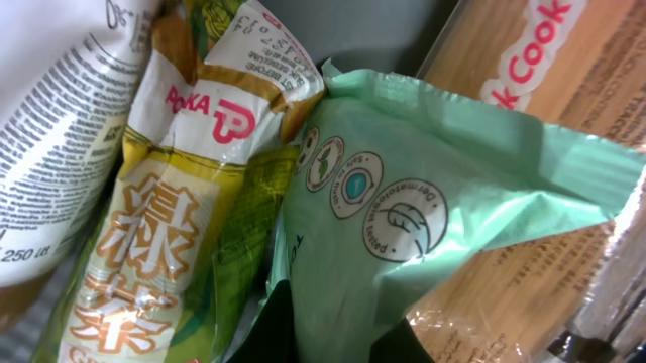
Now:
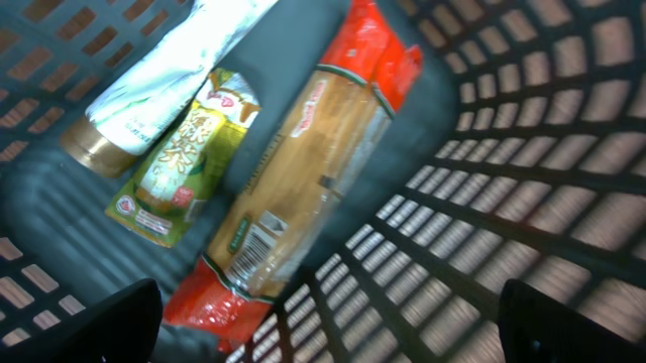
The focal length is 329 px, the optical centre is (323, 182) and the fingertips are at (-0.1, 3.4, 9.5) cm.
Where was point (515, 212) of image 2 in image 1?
out of view
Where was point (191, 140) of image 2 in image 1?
[146, 273]
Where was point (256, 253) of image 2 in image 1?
out of view
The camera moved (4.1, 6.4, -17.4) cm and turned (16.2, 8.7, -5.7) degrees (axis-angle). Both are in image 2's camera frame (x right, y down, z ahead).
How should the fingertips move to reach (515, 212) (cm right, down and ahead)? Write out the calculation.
Match in image 1: out of view, so can't triangulate
Depth: about 16.4 cm
Right of the camera = (x - centre x) * depth / focal length = (515 - 323) * 16.4 / 329 = 9.6 cm
Down from the camera = (y - centre y) * depth / focal length = (212 - 182) * 16.4 / 329 = 1.5 cm
Offset = (right, down, depth) - fingertips = (9.6, 1.5, 16.4) - (-0.1, 3.4, 9.5) = (9.7, -1.9, 6.9) cm
Between the fingers? no
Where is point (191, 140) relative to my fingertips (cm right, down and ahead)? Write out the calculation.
Match in image 1: (146, 273)
Lens distortion: small
Corrected for the turn = (146, 273) rotated by (-16.2, -8.7, 5.7) degrees = (29, 376)
Parallax in y = 376 - 140 = 236 px
Pixels from centre = 376 - 182 = 194 px
Depth = (focal length * move down - pixels from centre * move ahead) / parallax = (329 * 6.4 - 194 * (-17.4)) / 236 = (2105.6 - (-3375.6)) / 236 = 5481.2 / 236 = 23.2 cm
Right of the camera = (x - centre x) * depth / focal length = (191 - 323) * 23.2 / 329 = -9.3 cm
Down from the camera = (y - centre y) * depth / focal length = (140 - 182) * 23.2 / 329 = -3.0 cm
Offset = (right, down, depth) - fingertips = (-9.3, -3.0, 23.2) - (-0.1, 3.4, 9.5) = (-9.2, -6.4, 13.7) cm
Between the fingers? no
